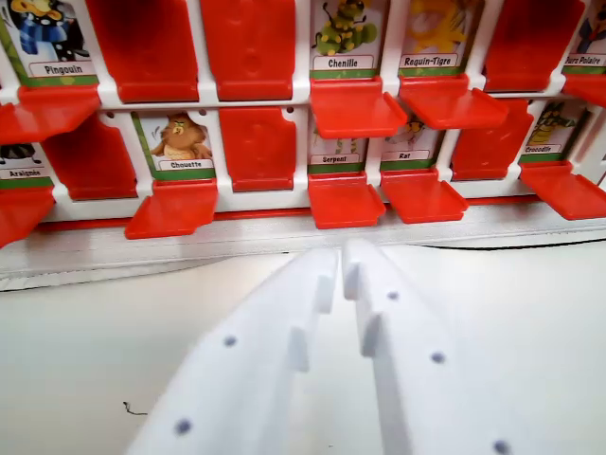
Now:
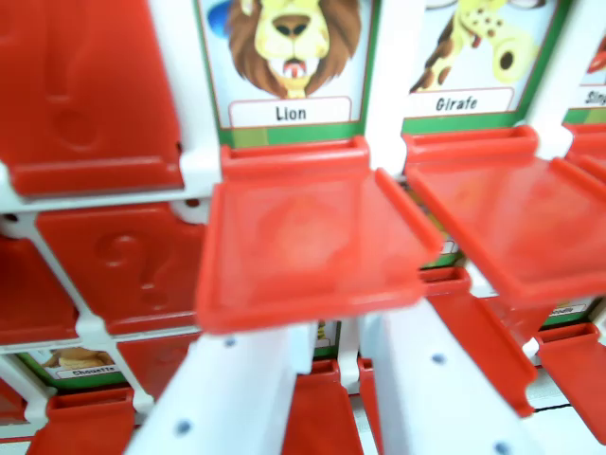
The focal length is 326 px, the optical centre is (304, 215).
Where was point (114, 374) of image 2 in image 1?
[199, 170]
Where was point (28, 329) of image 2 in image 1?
[164, 83]
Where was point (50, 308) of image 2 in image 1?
[182, 64]
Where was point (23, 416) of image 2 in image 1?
[135, 189]
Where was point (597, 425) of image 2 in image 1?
[566, 208]
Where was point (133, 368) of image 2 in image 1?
[225, 139]
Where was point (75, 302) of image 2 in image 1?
[196, 67]
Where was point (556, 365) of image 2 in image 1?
[535, 179]
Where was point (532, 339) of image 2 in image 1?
[517, 163]
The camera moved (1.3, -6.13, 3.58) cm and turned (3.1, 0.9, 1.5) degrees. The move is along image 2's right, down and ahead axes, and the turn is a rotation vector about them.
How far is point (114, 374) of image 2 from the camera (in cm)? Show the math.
In image 1: (199, 170)
Lens distortion: small
Without the rotation = (199, 170) rotated by (-3.1, -0.9, -1.5) degrees = (193, 190)
Disparity in y = 190 − 374 = -184 px
Pixels from centre = 190 − 215 = -25 px
Depth = (focal length × move down − pixels from centre × move ahead) / disparity = (326 × (-6.13) − (-25) × 3.58) / (-184) = (-1998.38 − (-89.5)) / (-184) = -1908.88 / (-184) = 10.4 cm
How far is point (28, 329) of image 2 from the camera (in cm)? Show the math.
In image 1: (164, 83)
Lens distortion: small
Without the rotation = (164, 83) rotated by (-3.1, -0.9, -1.5) degrees = (158, 106)
Disparity in y = 106 − 329 = -223 px
Pixels from centre = 106 − 215 = -109 px
Depth = (focal length × move down − pixels from centre × move ahead) / disparity = (326 × (-6.13) − (-109) × 3.58) / (-223) = (-1998.38 − (-390.22)) / (-223) = -1608.16 / (-223) = 7.2 cm
